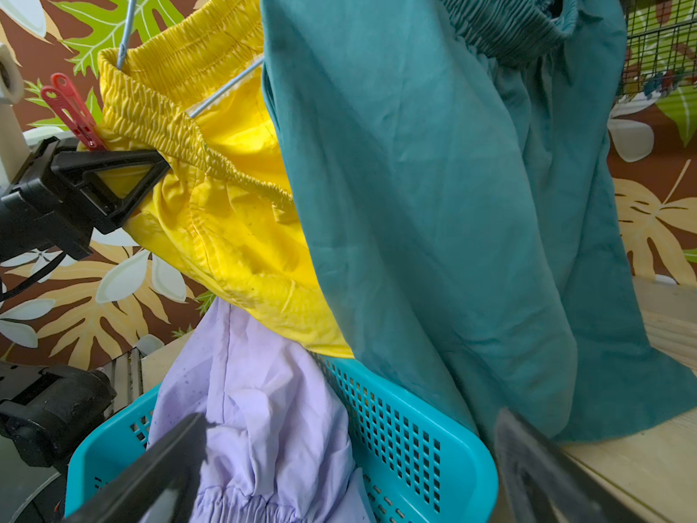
Find the depth of the spot at pixel <556, 370>. Answer in a sentence.

The spot at pixel <556, 370> sits about 19.9 centimetres away.

Judging from the image, how far is the red clothespin at <72, 111> from the spot at pixel <77, 358>? Tell me briefly.

Close to 59.3 centimetres.

I want the depth gap: how far behind the spot at pixel <659, 327> is the spot at pixel <37, 45>? Answer in a sentence.

That's about 15.4 centimetres.

Does the red clothespin at <72, 111> lie beyond 50 centimetres of the camera?

No.

Please tell me the depth of the spot at pixel <630, 340> as seen from the camera. Answer in a sentence.

That's 33.2 centimetres.

farther from camera: the spot at pixel <97, 344> or the spot at pixel <301, 164>? Answer in a sentence.

That's the spot at pixel <97, 344>.

Give the depth of the spot at pixel <77, 358> relative to the camera. Tell me briefly.

Roughly 60.8 centimetres from the viewpoint.

